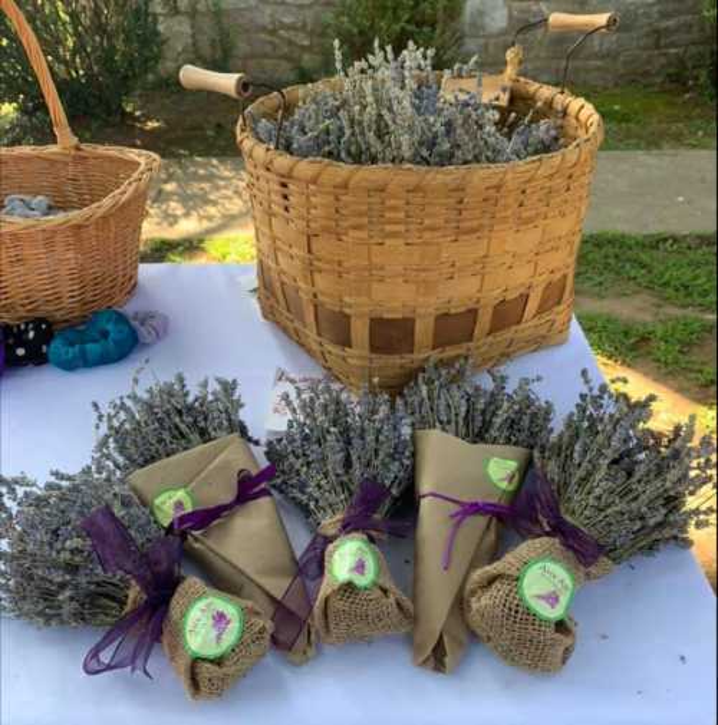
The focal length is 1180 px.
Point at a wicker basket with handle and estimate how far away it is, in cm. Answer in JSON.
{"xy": [418, 243], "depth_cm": 125.7}
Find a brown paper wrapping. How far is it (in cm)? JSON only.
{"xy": [434, 534], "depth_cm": 108.9}
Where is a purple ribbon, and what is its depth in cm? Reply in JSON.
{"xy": [148, 580], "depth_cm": 102.7}
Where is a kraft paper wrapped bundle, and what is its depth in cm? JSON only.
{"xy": [463, 490], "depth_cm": 111.8}
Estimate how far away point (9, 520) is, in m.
1.075
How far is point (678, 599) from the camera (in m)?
1.105
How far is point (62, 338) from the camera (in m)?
1.455
